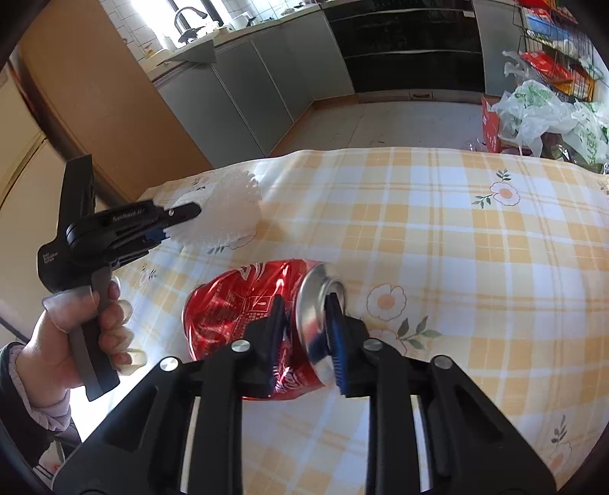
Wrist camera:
Q: Determine whether point (421,128) is positioned farther from the camera than the crushed red soda can @ (244,305). Write 1 for yes and 0 for no.
A: 1
Q: I'm trying to figure out if point (161,352) or the checked tablecloth @ (457,236) is closer to the camera. Which?
A: It's the checked tablecloth @ (457,236).
Q: which one closer to camera, point (337,60) or point (336,101)?
A: The nearer one is point (337,60).
Q: Give me the depth of point (365,172). Roughly is fine.
A: Its depth is about 223 millimetres.
